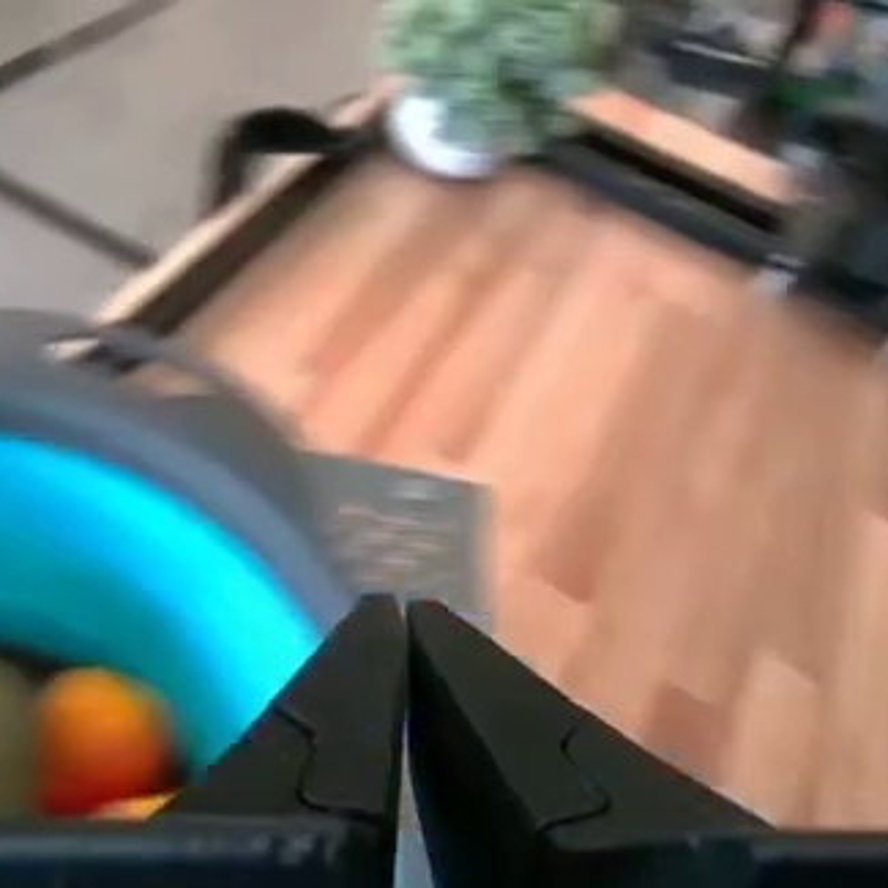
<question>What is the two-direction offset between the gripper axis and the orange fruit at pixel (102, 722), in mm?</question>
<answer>Shift 60 mm to the left and 59 mm down.</answer>
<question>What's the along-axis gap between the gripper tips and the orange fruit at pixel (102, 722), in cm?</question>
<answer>Approximately 7.2 cm.</answer>
